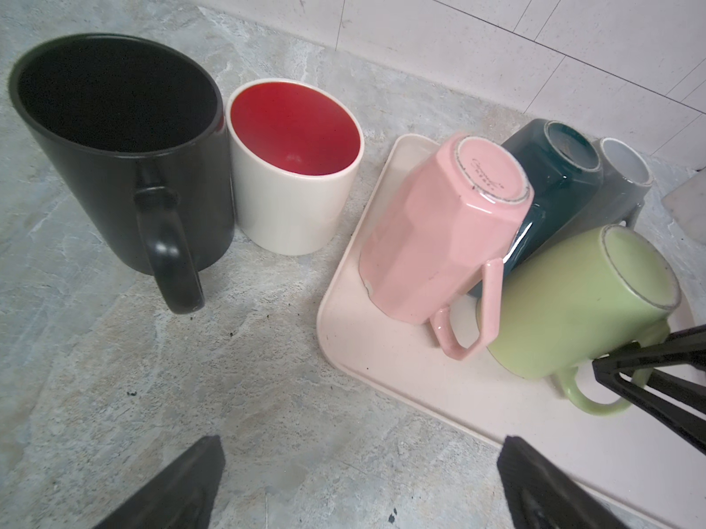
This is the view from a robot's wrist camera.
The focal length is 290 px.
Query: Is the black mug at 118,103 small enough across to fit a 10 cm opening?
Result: Yes
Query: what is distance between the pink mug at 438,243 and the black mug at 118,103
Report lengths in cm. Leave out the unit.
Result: 19.9
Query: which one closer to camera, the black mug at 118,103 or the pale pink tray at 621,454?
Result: black mug
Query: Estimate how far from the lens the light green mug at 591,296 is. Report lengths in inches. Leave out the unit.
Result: 7.0
